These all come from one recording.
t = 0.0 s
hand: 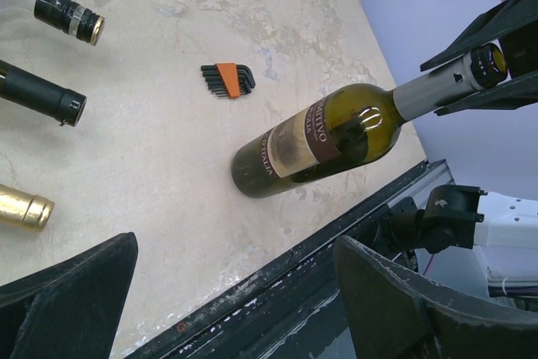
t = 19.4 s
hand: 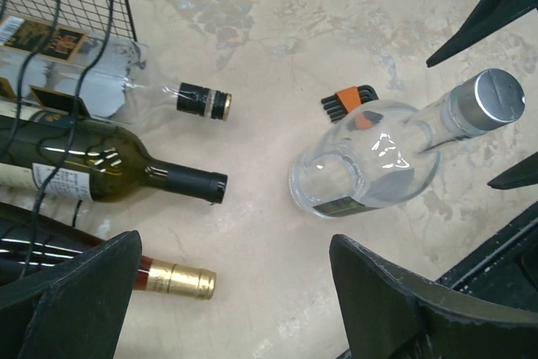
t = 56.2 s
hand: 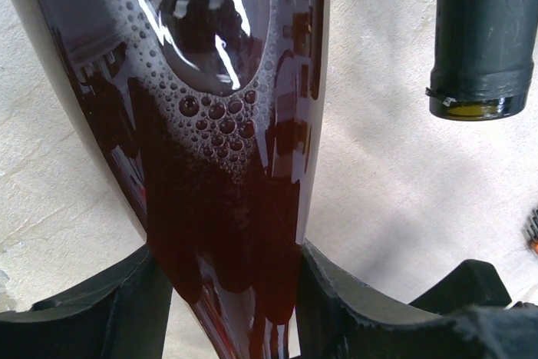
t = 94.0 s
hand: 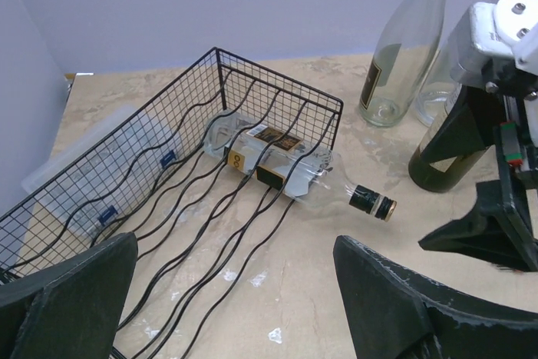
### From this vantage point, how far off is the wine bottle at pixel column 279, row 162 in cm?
43.6

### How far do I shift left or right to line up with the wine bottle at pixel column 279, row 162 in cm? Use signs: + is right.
4.3

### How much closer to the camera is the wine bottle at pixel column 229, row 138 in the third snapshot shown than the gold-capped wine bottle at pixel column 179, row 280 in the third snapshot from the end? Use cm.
22.5

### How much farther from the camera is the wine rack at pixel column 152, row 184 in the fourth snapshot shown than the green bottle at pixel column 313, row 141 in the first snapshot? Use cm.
19.1

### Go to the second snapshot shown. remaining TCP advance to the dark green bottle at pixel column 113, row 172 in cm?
11.9

